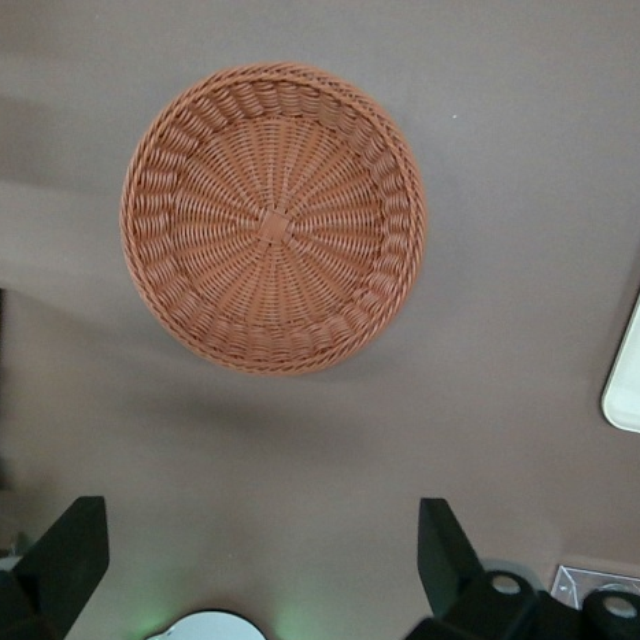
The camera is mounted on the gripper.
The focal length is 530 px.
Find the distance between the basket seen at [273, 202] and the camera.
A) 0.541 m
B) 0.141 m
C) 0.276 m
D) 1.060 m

A) 0.541 m

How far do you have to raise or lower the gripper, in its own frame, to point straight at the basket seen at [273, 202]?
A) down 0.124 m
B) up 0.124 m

B) up 0.124 m

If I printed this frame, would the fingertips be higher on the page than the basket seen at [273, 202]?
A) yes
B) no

B) no

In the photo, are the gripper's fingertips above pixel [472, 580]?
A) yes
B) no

A) yes

